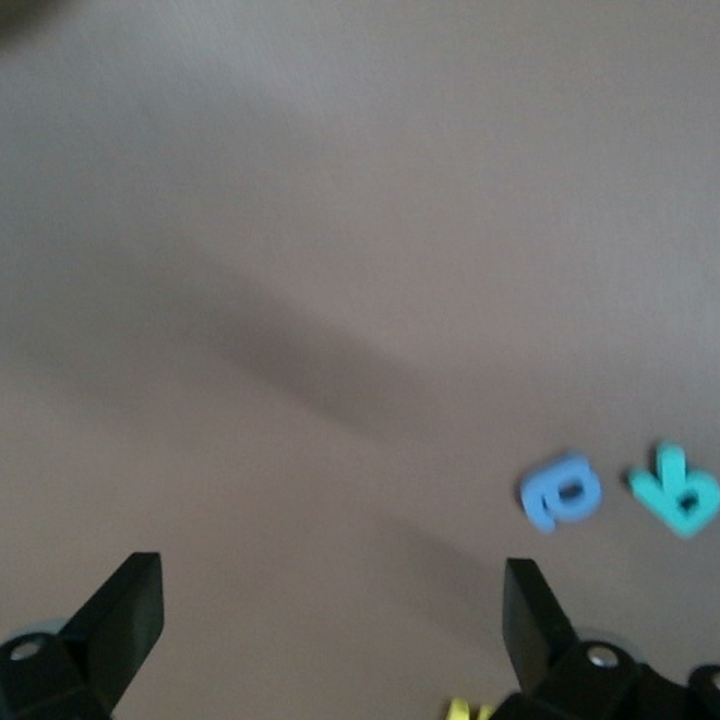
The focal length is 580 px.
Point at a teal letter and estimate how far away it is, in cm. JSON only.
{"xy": [677, 492], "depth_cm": 24.2}
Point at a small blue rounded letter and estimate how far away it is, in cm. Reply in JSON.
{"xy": [560, 492], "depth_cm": 25.1}
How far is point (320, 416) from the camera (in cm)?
25.8
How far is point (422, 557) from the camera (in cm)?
27.0
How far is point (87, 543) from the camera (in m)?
0.289
